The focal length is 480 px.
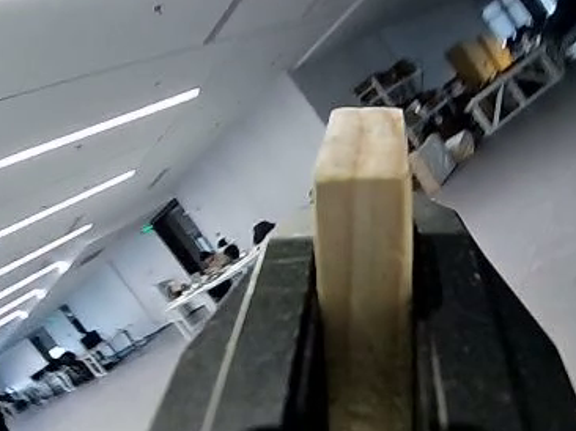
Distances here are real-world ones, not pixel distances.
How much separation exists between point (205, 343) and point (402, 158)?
36 mm

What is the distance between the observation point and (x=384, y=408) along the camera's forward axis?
0.077 metres

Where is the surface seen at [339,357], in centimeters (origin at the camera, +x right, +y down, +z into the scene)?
(0.8, 2.1, 7.3)

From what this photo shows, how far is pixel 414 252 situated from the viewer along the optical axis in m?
0.069

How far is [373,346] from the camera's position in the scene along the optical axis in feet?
0.236

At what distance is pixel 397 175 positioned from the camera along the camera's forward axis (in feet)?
0.200

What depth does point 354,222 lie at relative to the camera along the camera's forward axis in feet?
0.212

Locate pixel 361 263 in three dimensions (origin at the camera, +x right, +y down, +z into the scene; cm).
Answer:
(1.0, 0.7, 6.7)

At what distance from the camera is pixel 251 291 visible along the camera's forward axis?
0.072 m

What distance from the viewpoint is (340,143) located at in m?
0.070

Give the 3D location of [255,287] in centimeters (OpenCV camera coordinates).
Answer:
(-0.5, 1.0, 7.3)

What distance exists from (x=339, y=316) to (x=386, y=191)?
20 mm

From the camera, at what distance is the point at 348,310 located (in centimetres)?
7.0

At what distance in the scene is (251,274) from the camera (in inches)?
3.03
